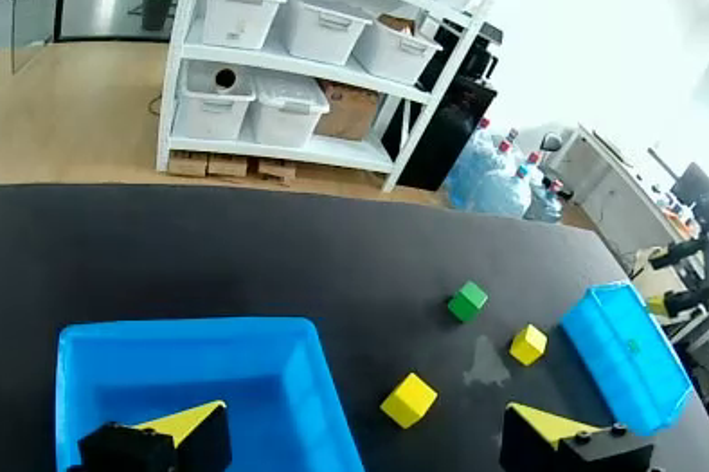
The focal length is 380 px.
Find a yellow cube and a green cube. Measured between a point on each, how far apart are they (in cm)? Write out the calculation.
Yellow cube: at (412, 397), depth ≈ 29.4 cm
Green cube: at (468, 299), depth ≈ 40.5 cm
Offset across the image ≈ 10.3 cm
Depth offset = 40.5 - 29.4 = 11.1 cm
Straight-line distance = sqrt(offset across the image^2 + depth offset^2) = sqrt(10.3^2 + 11.1^2) = 15.1 cm
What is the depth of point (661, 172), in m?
2.56
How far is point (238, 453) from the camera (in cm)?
23.5
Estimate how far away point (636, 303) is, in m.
0.51
